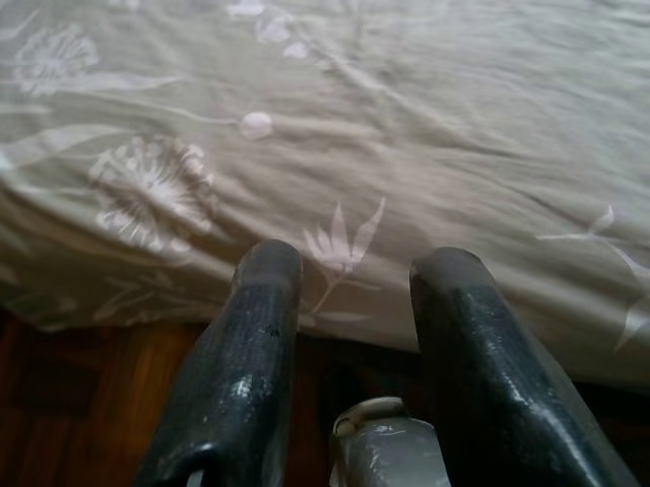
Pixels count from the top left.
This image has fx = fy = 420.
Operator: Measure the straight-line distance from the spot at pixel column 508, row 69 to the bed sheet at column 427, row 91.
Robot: 6.1 cm
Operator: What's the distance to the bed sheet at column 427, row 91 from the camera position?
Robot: 27.4 cm
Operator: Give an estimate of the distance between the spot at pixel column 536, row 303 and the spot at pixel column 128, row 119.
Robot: 28.8 cm
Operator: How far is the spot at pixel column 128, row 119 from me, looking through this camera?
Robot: 26.8 cm
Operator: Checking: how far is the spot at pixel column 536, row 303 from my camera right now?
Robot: 25.2 cm
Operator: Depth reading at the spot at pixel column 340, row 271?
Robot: 25.7 cm
